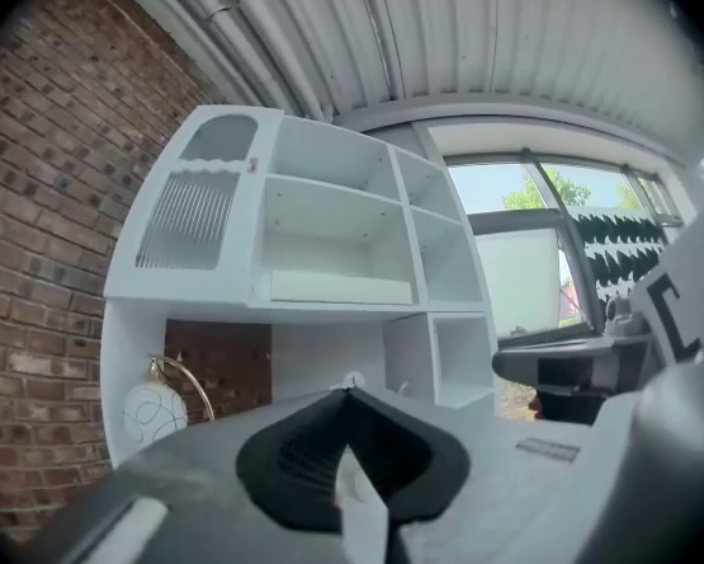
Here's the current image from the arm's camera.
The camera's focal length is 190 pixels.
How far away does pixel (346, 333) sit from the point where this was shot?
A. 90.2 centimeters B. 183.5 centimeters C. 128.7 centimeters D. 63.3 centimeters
A. 90.2 centimeters
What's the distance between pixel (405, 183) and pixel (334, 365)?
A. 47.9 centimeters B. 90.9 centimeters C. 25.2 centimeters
B. 90.9 centimeters
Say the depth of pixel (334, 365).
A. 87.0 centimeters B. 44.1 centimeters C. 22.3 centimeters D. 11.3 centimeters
A. 87.0 centimeters
